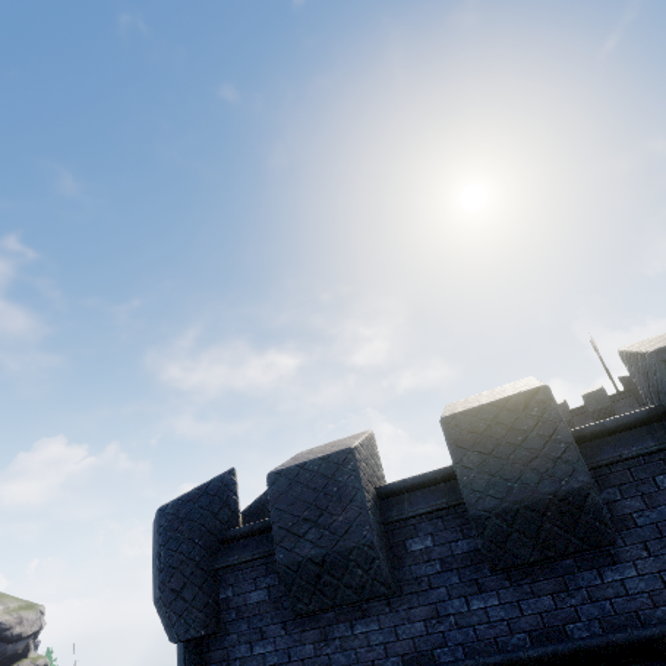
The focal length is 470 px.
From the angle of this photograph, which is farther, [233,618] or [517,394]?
[233,618]

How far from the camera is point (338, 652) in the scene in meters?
5.78

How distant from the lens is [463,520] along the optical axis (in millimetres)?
5802

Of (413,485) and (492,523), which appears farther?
(413,485)

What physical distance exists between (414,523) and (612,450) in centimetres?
253

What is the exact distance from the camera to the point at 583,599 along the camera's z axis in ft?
16.5

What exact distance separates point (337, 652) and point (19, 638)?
88645mm

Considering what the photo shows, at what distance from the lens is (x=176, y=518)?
7009mm

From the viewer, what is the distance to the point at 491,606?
5.33 metres

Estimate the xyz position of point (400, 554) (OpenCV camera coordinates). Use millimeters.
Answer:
(862, 2859, 5936)

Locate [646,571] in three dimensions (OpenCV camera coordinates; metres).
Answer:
(3.33, 2.56, 4.91)

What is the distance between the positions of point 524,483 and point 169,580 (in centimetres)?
500

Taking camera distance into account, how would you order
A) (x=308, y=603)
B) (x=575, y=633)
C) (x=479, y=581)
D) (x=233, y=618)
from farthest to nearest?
(x=233, y=618) > (x=308, y=603) > (x=479, y=581) > (x=575, y=633)

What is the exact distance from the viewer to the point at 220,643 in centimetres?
640

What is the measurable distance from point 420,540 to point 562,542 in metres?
1.67

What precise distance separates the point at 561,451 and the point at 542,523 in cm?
81

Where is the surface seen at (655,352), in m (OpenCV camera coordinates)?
(3.63, 0.24, 5.25)

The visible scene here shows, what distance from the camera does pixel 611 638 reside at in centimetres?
476

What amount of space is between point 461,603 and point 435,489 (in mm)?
1321

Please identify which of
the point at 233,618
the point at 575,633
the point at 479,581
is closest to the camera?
the point at 575,633

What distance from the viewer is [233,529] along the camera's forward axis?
7.05 meters

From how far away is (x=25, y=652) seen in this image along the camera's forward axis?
233ft
